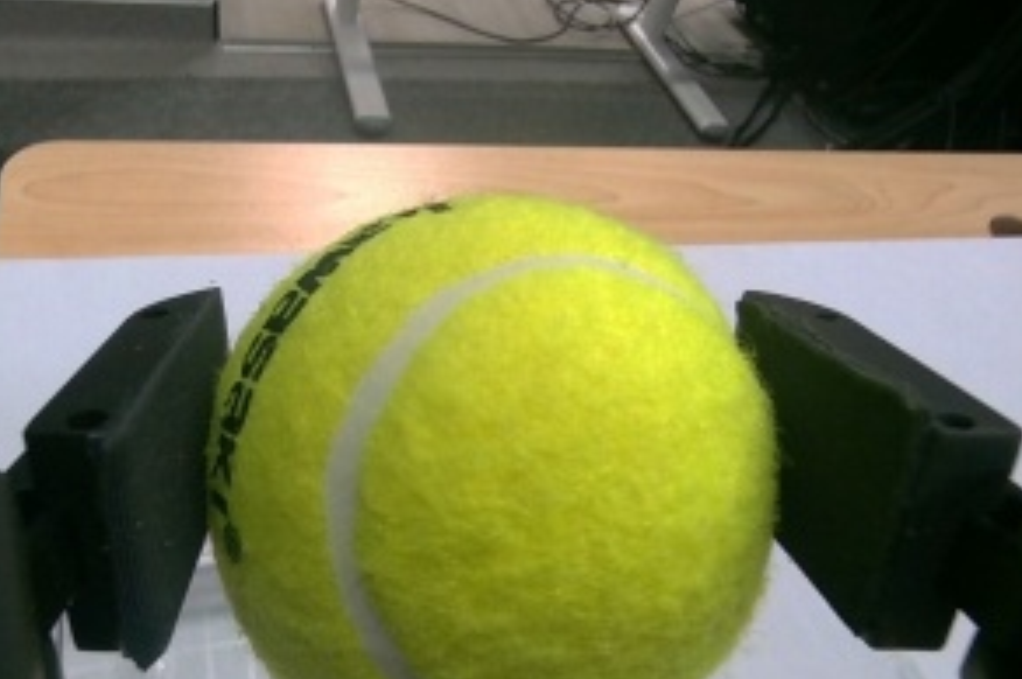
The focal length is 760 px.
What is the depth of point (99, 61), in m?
1.48
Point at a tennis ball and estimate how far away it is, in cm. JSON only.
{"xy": [495, 477], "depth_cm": 5.9}
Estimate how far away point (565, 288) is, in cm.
6.4
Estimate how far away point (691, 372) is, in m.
0.07
